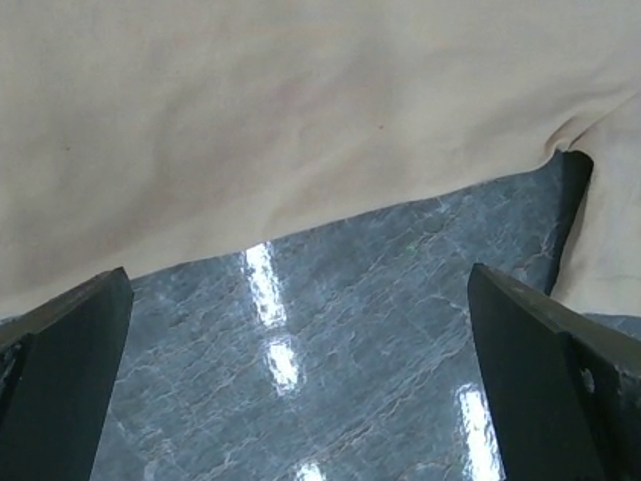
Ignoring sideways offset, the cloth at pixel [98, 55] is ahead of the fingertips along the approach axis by 89 mm.
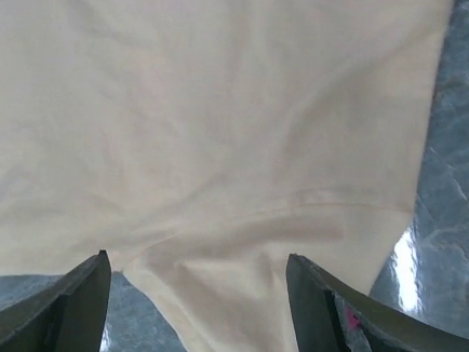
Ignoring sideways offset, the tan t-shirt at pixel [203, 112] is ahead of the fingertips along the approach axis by 171 mm.
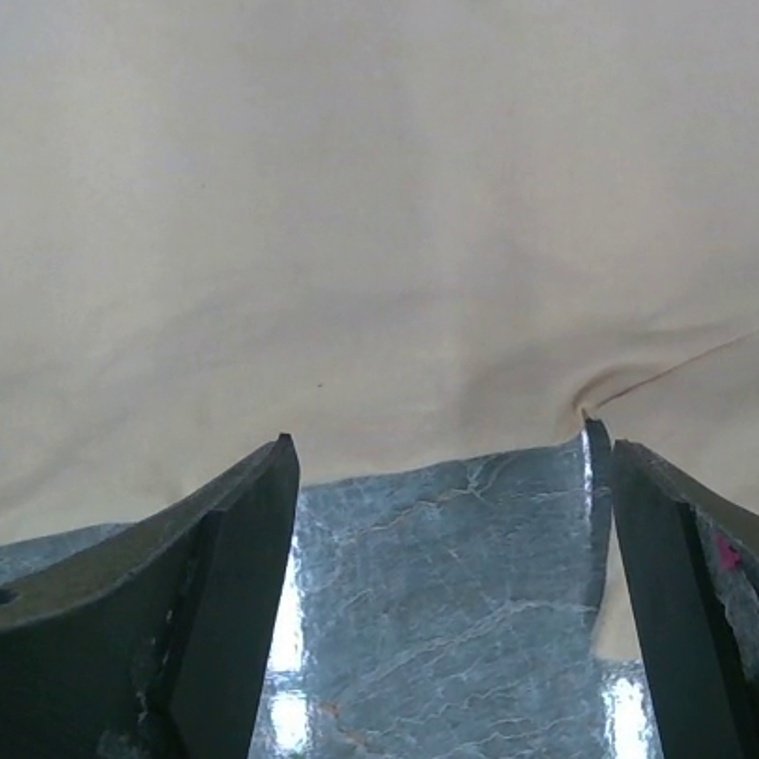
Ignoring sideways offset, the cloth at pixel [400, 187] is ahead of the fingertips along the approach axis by 137 mm.
